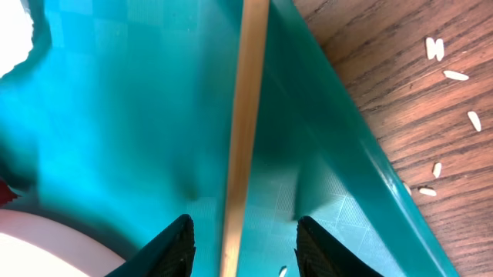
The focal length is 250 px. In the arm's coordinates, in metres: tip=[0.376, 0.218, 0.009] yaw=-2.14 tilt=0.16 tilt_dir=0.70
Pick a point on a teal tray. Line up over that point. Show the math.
Teal tray: pixel (117, 95)
Spot straight below the gripper: (248, 210)
Gap right in the picture ≈ -0.050 m
Gap up in the picture ≈ 0.047 m
Picture right, in the arm's axes = (cos(yaw), sin(yaw)) = (cos(-2.14), sin(-2.14)) = (-0.539, -0.842)
Picture up, in the arm's axes = (-sin(yaw), cos(yaw)) = (0.842, -0.539)
Move = gap right * picture right + gap up * picture up = -0.050 * (-0.539, -0.842) + 0.047 * (0.842, -0.539) = (0.067, 0.017) m
New position = tip + move = (0.376, 0.218) + (0.067, 0.017) = (0.443, 0.235) m
Length of the move = sqrt(0.067^2 + 0.017^2) = 0.069 m
Lined up to begin with (within 0.02 m)? 0.069 >= 0.02, so no
